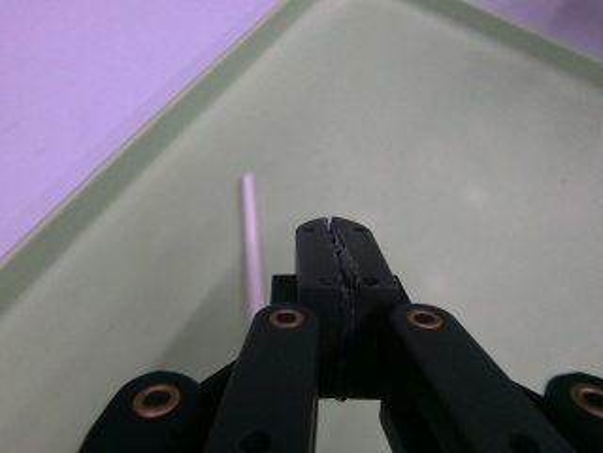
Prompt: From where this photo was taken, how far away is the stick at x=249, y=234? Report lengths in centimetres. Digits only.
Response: 15.1

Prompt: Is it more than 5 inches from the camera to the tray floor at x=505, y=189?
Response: yes

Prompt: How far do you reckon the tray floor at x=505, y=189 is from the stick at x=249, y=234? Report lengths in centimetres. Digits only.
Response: 10.9

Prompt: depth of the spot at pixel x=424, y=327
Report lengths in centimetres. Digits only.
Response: 6.6

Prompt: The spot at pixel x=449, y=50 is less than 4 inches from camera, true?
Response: no

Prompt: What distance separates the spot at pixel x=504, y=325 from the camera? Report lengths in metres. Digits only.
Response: 0.145

